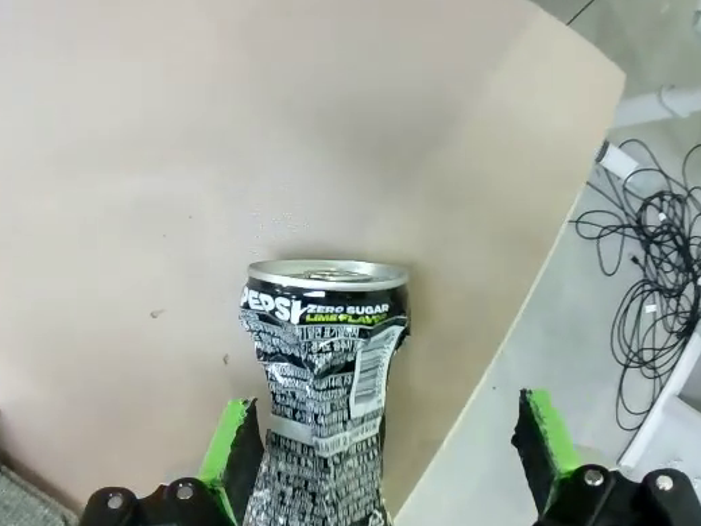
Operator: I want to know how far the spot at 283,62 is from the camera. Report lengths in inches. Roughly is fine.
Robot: 7 inches
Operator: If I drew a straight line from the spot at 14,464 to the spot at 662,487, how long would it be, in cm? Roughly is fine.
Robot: 27 centimetres
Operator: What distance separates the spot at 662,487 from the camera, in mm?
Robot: 77 millimetres
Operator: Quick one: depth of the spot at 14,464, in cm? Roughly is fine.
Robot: 19 centimetres
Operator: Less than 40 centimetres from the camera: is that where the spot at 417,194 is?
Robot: yes
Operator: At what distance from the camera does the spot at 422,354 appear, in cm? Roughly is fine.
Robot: 19 centimetres
